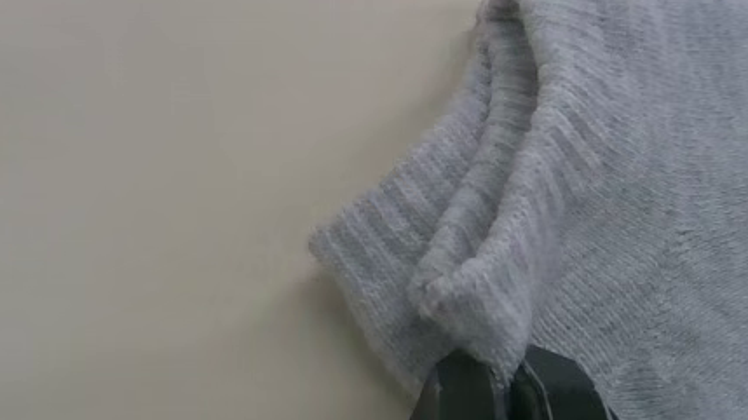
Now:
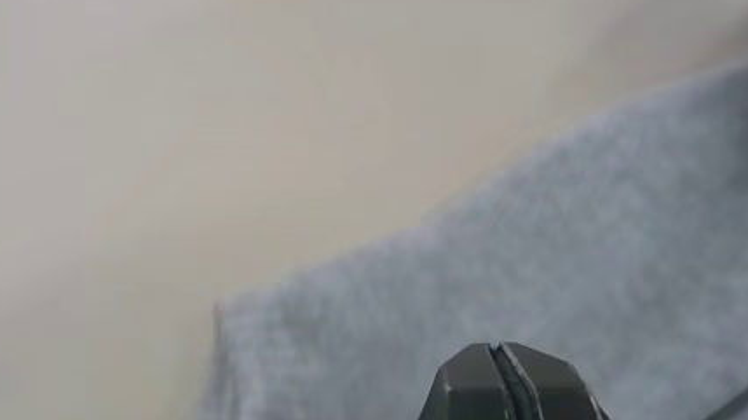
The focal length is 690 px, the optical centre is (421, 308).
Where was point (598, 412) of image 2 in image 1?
on the gripper
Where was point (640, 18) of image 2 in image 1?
out of view
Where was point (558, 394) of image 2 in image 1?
on the gripper
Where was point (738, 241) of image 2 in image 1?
out of view
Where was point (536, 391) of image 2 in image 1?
on the gripper
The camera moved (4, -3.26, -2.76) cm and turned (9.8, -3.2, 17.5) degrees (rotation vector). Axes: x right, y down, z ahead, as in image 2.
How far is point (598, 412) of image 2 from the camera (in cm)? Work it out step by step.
Same point in image 1: it moves with the camera, so can't triangulate
Depth by eye ≈ 7.2 cm
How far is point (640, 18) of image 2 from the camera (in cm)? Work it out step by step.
Same point in image 1: out of view, so can't triangulate
Depth by eye ≈ 19.4 cm
